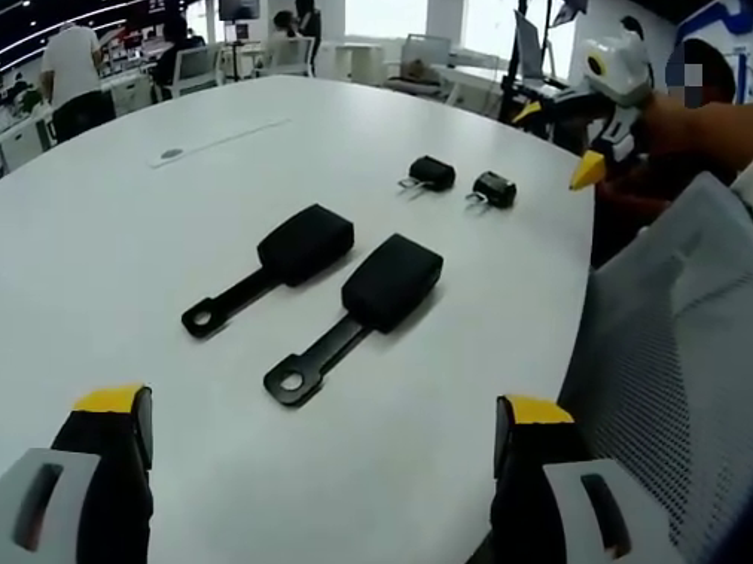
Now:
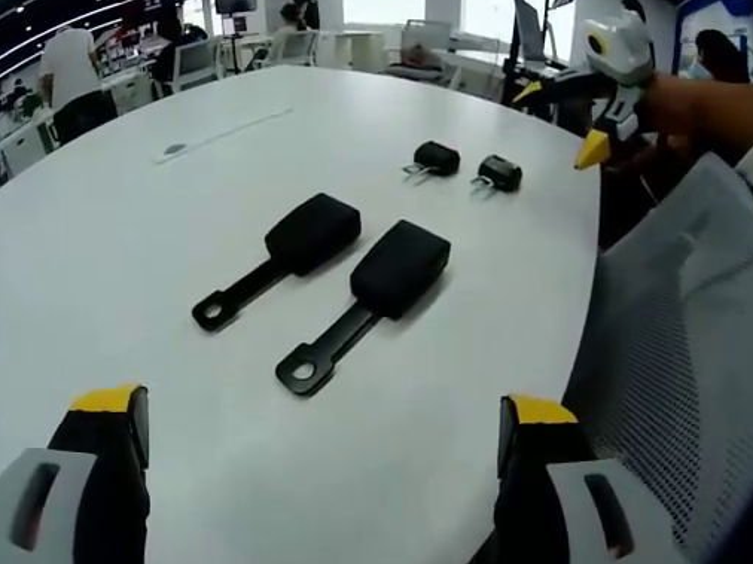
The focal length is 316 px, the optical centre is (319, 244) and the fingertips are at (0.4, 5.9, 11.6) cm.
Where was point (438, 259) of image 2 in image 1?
[430, 274]
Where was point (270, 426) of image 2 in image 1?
[258, 433]
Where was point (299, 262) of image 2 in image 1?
[291, 272]
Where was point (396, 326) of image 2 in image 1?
[386, 339]
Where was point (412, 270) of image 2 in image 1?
[403, 284]
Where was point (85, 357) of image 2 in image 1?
[76, 358]
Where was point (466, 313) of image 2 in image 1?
[457, 327]
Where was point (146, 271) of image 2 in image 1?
[138, 275]
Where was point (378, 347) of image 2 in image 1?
[368, 359]
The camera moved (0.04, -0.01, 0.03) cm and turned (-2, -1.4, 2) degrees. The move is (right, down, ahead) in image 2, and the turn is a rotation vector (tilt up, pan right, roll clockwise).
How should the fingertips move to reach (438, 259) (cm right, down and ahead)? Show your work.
Match in image 1: (430, 274)
Lens distortion: small
Corrected for the turn = (430, 274) rotated by (2, 1.4, -2) degrees = (439, 259)
Disparity in x = 439 - 438 = 1 px, too small to triangulate
Estimated depth ≈ 21.6 cm
Right of the camera ≈ 8.5 cm
Down from the camera ≈ 1.1 cm
From the fingertips = (right, down, depth) - fingertips = (8.5, 1.1, 21.6) - (0.4, 5.9, 11.6) = (8.1, -4.8, 10.0) cm
Between the fingers? no
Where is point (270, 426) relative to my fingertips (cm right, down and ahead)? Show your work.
Match in image 1: (258, 433)
Lens distortion: too large to triangulate
Estimated depth ≈ 15.5 cm
Right of the camera ≈ -2.8 cm
Down from the camera ≈ 10.2 cm
From the fingertips = (right, down, depth) - fingertips = (-2.8, 10.2, 15.5) - (0.4, 5.9, 11.6) = (-3.2, 4.3, 3.9) cm
Between the fingers? no
